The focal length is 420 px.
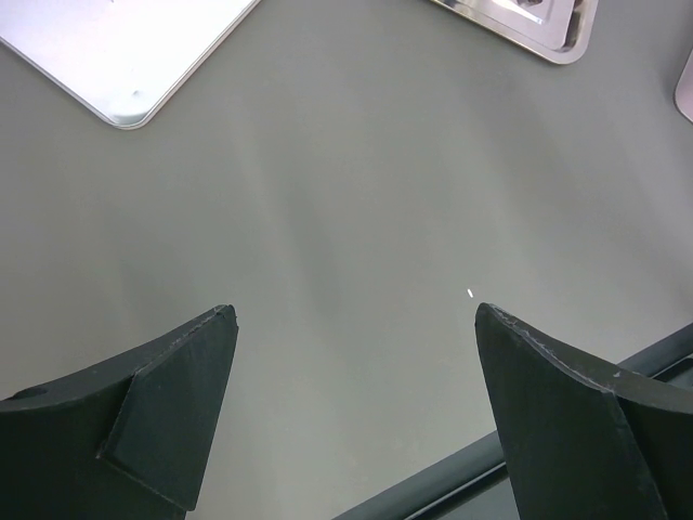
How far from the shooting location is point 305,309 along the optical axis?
1.073 ft

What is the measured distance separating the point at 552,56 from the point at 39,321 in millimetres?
478

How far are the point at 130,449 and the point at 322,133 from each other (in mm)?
295

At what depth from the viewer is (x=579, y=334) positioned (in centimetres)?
39.1

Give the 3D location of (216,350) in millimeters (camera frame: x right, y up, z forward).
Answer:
(-41, -27, 128)

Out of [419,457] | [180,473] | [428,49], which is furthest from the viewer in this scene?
[428,49]

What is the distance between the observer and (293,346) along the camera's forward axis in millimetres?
323

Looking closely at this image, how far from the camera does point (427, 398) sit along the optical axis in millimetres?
348

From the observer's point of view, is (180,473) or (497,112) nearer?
(180,473)

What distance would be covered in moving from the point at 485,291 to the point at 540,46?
0.240 metres

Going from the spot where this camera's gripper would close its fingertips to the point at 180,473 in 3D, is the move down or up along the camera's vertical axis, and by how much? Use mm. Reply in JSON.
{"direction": "down", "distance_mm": 33}

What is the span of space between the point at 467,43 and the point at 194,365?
0.382 m

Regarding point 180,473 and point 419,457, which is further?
point 419,457

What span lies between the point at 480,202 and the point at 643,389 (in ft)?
1.033

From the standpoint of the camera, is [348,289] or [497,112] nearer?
[348,289]

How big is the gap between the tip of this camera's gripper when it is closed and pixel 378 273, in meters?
0.196

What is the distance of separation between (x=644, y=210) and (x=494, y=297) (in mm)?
196

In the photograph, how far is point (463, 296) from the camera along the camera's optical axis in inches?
14.29

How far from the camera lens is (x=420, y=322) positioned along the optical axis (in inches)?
13.81

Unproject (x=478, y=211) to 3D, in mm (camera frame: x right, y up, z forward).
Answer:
(111, 43, 372)

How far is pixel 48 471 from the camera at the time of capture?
0.201 feet

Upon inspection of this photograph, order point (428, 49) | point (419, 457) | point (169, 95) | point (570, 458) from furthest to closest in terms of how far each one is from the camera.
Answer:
point (428, 49) → point (419, 457) → point (169, 95) → point (570, 458)

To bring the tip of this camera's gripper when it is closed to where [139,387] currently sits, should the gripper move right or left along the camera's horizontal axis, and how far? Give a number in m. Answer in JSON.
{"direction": "left", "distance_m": 0.043}

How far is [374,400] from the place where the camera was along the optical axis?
0.336 m

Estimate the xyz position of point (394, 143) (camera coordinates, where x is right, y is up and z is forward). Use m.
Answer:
(0.036, 0.099, 0.357)

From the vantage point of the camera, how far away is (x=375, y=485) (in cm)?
33.2

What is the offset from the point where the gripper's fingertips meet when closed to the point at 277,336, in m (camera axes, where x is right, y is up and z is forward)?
(-0.057, -0.038, 0.171)
